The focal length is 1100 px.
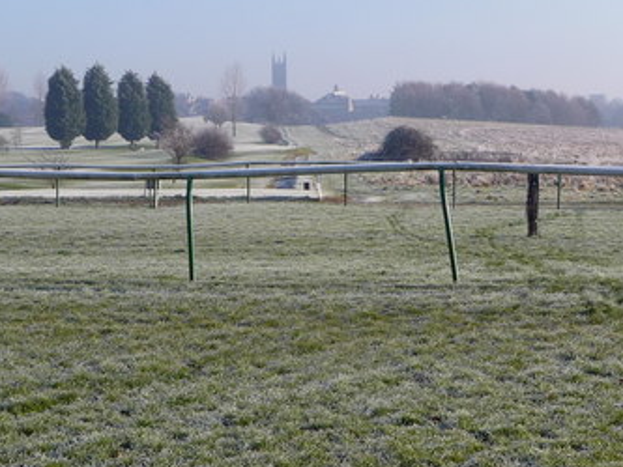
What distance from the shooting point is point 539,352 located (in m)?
8.14

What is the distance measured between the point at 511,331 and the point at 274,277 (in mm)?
3641

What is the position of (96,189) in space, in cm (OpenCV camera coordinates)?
(-789, -162, 3983)

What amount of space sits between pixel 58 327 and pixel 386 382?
322 cm

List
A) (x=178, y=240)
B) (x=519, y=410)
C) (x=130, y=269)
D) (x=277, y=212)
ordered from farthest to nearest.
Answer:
(x=277, y=212), (x=178, y=240), (x=130, y=269), (x=519, y=410)

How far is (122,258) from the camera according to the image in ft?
49.2

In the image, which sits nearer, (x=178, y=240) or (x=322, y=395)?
(x=322, y=395)

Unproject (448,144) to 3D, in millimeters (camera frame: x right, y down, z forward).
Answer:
(9062, -5908, 74119)

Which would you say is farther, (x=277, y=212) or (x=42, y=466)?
(x=277, y=212)

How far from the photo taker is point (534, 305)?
1013cm

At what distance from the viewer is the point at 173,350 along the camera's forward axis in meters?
8.28

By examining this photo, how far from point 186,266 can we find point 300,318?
408 centimetres

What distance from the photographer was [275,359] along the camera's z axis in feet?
26.2

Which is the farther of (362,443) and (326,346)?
(326,346)

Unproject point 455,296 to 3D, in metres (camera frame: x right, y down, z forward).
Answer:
(1.38, 0.60, 10.63)

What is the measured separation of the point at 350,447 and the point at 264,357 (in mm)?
2402

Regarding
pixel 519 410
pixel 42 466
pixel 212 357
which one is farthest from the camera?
pixel 212 357

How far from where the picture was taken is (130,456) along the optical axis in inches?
218

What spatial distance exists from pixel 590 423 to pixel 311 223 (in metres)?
14.8

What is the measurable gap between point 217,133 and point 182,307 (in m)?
51.9

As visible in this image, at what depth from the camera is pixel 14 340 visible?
8.59 m

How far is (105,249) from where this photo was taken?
54.3ft

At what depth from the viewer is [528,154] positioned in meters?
66.0
